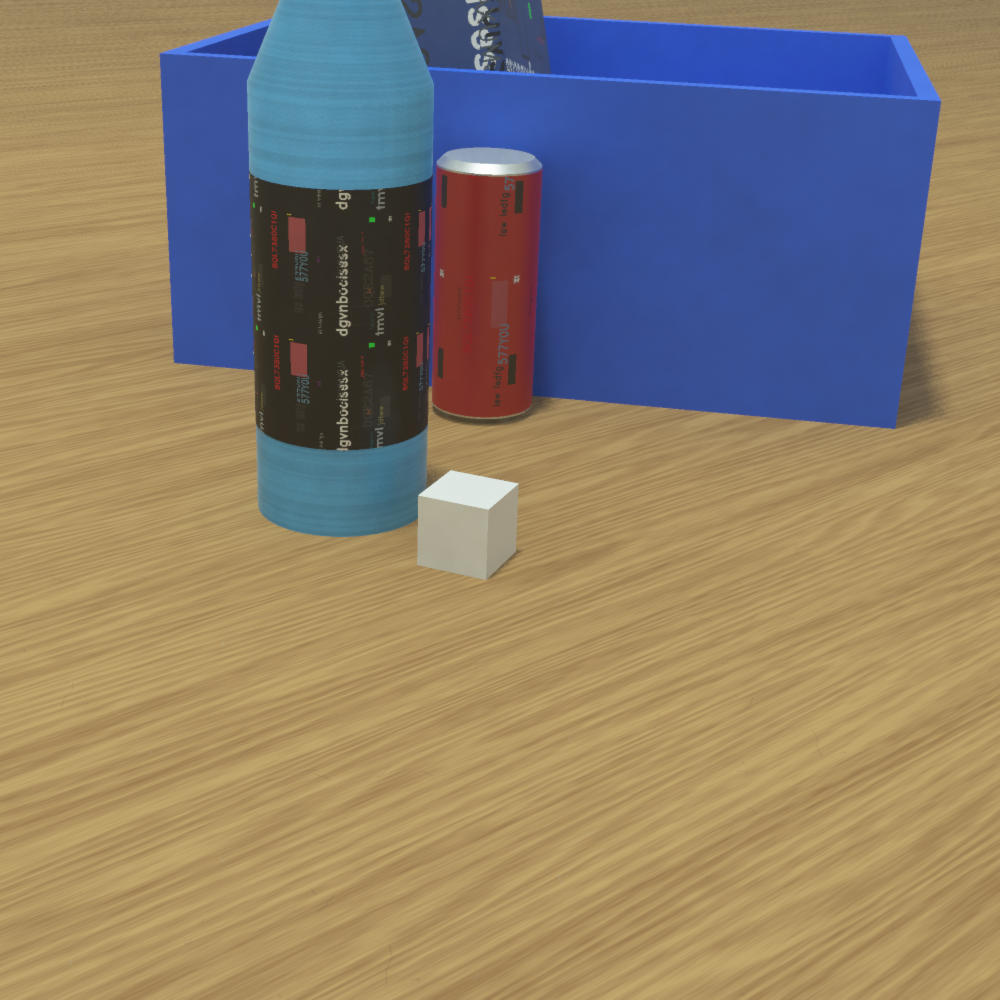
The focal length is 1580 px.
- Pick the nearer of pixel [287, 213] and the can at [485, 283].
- pixel [287, 213]
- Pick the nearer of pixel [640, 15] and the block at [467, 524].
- the block at [467, 524]
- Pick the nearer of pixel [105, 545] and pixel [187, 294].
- pixel [105, 545]
